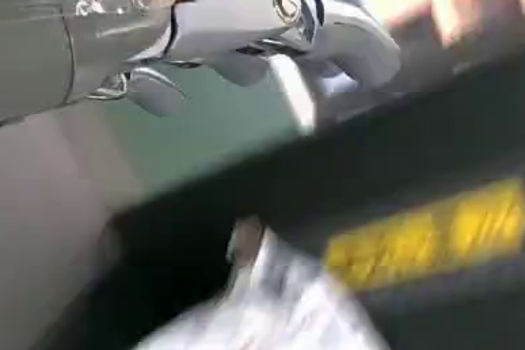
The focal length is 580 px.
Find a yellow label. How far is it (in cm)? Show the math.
Position in the image: (444, 236)
Opposite edges: (419, 208), (439, 273)
Span in the image = sqrt((439 - 419)^2 + (273 - 208)^2) = 68 px
Actual span ≈ 2.8 cm
Depth = focal length * actual span / span in the image = 580 * 2.8 / 68 = 23.9 cm
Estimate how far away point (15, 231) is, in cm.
25.9
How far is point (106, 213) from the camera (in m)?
0.310
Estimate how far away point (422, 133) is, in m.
0.220
